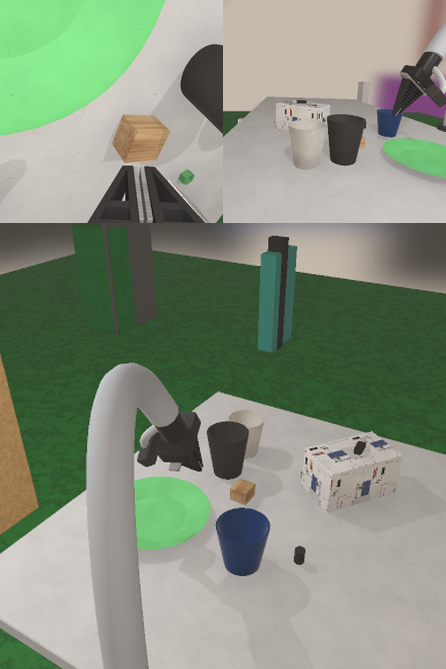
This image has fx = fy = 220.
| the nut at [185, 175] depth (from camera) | 12.1 inches |
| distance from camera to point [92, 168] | 8.9 inches |
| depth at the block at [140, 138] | 7.5 inches |
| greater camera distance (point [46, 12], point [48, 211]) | point [48, 211] |
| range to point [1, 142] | 6.6 inches |
